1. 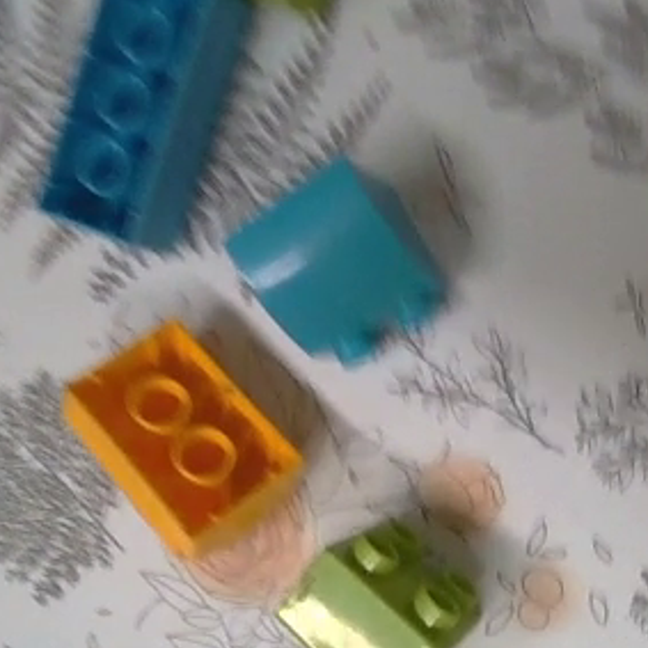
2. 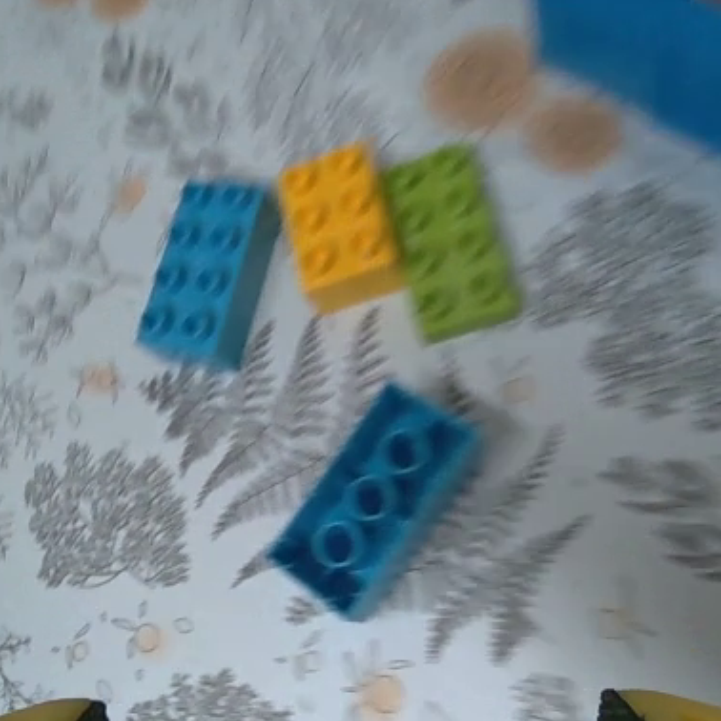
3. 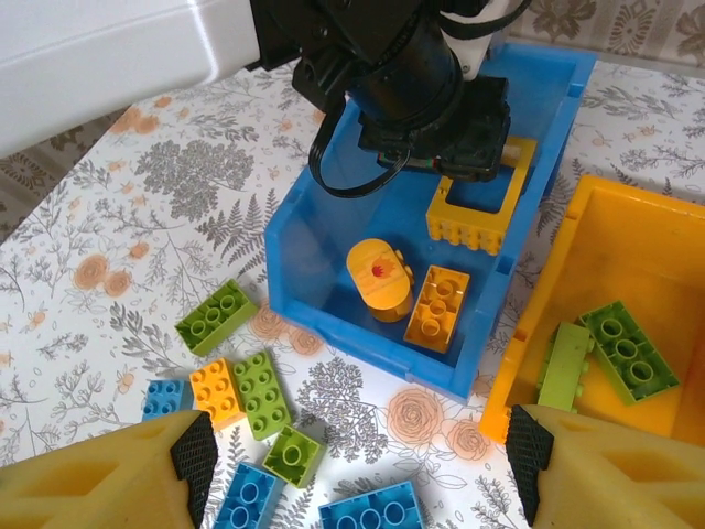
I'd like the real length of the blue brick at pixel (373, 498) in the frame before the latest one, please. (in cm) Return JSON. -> {"answer_cm": 6.4}
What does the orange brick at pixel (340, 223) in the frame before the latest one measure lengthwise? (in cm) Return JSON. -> {"answer_cm": 5.1}
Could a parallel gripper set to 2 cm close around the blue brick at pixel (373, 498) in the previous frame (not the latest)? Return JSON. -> {"answer": false}
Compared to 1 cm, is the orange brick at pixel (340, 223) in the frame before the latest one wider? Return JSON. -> {"answer": true}
